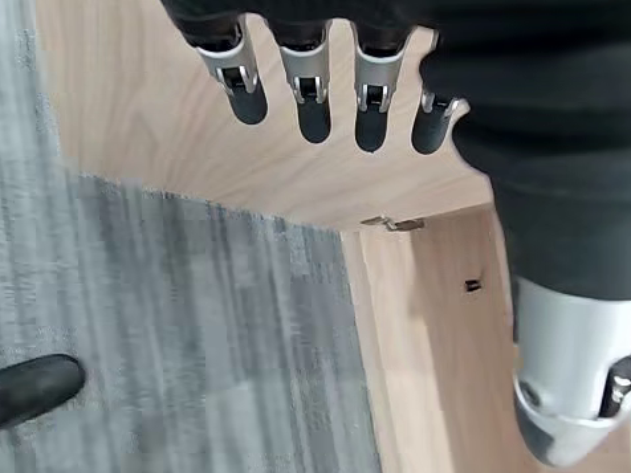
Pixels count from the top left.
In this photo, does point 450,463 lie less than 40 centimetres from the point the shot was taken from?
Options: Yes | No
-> No
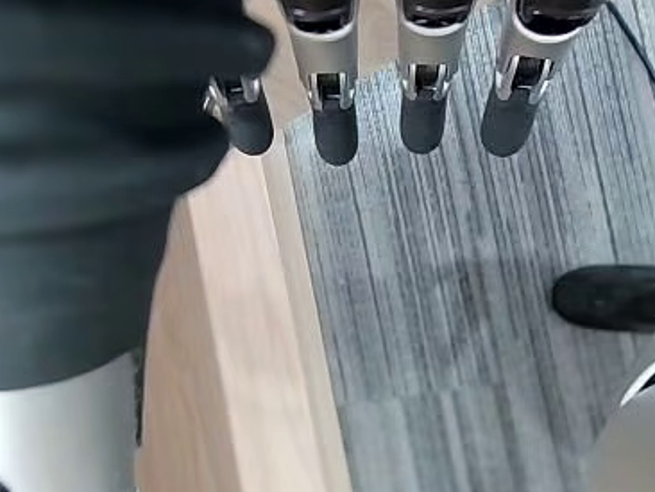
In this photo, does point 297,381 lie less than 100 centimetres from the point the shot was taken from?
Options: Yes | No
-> Yes
